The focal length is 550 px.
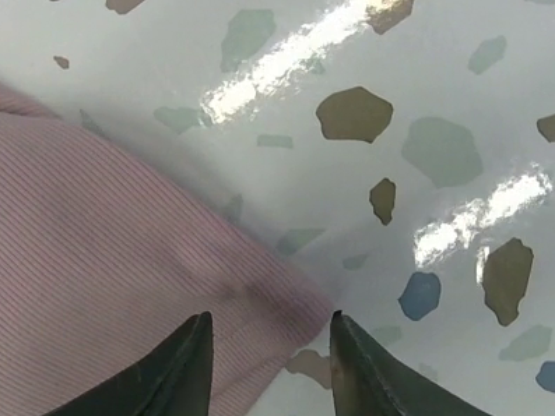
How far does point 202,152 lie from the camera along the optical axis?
0.554 feet

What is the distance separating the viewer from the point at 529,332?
0.164 m

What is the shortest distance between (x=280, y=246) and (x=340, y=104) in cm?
4.6

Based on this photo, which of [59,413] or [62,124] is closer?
[59,413]

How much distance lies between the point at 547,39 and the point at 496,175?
3.8 cm

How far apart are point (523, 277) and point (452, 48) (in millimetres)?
69

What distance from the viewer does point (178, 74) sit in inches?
6.55

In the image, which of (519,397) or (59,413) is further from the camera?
(519,397)

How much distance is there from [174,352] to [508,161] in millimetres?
108

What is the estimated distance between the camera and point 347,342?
12.0cm

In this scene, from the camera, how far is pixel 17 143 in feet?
0.523

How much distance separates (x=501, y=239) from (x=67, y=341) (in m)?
0.135

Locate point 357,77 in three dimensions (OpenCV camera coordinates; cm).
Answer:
(2.3, -3.7, 16.0)

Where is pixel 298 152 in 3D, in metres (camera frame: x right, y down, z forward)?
(0.006, -0.016, 0.165)

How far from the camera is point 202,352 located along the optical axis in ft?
0.390

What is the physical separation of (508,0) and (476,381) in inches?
4.38

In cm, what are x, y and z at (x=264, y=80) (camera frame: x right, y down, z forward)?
(-0.4, -3.7, 16.4)

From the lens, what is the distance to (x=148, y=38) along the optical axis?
0.545ft

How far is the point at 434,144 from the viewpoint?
0.525 ft

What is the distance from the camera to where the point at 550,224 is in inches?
6.25

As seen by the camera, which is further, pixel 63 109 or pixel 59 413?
pixel 63 109
